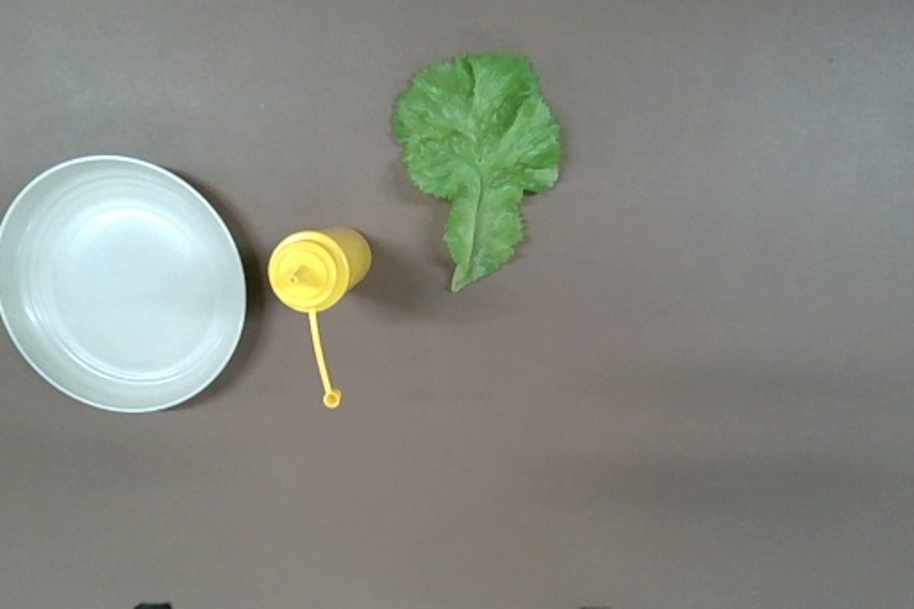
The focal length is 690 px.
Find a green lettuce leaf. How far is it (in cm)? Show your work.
Location: (477, 127)
Edges: (450, 63), (519, 241)
Span in pixels = √((519 − 450)² + (241 − 63)²) = 191 px
Physical span ≈ 13.7 cm
Depth = focal length × physical span ÷ span in pixels = 690 × 13.7 ÷ 191 = 49.5 cm
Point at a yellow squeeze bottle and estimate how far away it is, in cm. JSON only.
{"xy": [313, 263], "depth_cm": 39.0}
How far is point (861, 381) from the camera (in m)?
0.539
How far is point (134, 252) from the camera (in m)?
0.536
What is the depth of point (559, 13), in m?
0.489
